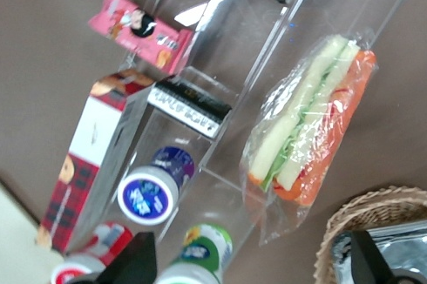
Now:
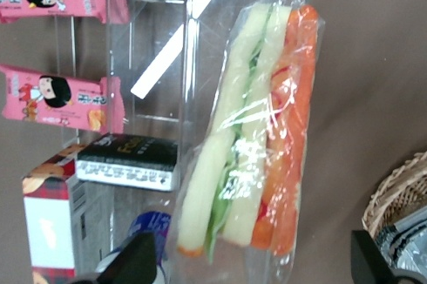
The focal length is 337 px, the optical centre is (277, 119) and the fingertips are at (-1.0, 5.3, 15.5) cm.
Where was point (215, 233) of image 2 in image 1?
[273, 175]
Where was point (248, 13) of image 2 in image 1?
[331, 40]
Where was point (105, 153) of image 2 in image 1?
[176, 91]
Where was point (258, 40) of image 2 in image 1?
[331, 62]
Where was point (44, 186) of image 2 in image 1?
[108, 95]
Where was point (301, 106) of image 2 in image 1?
[345, 119]
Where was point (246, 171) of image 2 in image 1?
[299, 146]
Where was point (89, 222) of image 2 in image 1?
[122, 135]
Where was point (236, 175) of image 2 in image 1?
[293, 146]
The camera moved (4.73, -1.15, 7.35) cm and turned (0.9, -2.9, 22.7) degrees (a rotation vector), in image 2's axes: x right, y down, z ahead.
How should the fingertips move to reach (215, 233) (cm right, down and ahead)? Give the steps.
In image 1: (273, 175)
Lens distortion: small
With the camera's turn undone = (273, 175) rotated by (-0.9, 2.9, -22.7) degrees = (313, 174)
Parallax in x = 313 - 215 = 98 px
Pixels from centre = 313 - 277 = 36 px
Depth = (focal length * move right - pixels from centre * move ahead) / parallax = (337 * 4.73 - 36 * 7.35) / 98 = (1594.01 - 264.6) / 98 = 1329.41 / 98 = 13.6 cm
Right of the camera = (x - centre x) * depth / focal length = (215 - 277) * 13.6 / 337 = -2.5 cm
Down from the camera = (y - centre y) * depth / focal length = (233 - 119) * 13.6 / 337 = 4.6 cm
Offset = (right, down, depth) - fingertips = (-2.5, 4.6, 13.6) - (-1.0, 5.3, 15.5) = (-1.5, -0.7, -1.9) cm
Is that point where the fingertips would close? yes
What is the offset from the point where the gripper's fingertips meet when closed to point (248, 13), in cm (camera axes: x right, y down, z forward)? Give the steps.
In image 1: (331, 40)
Lens distortion: small
With the camera's turn undone = (331, 40) rotated by (-0.9, 2.9, -22.7) degrees = (314, 27)
Parallax in x = 314 - 248 = 66 px
Pixels from centre = 314 - 277 = 37 px
Depth = (focal length * move right - pixels from centre * move ahead) / parallax = (337 * 4.73 - 37 * 7.35) / 66 = (1594.01 - 271.95) / 66 = 1322.06 / 66 = 20.0 cm
Right of the camera = (x - centre x) * depth / focal length = (248 - 277) * 20.0 / 337 = -1.7 cm
Down from the camera = (y - centre y) * depth / focal length = (13 - 119) * 20.0 / 337 = -6.3 cm
Offset = (right, down, depth) - fingertips = (-1.7, -6.3, 20.0) - (-1.0, 5.3, 15.5) = (-0.7, -11.6, 4.5) cm
Is that point where the fingertips would close? no
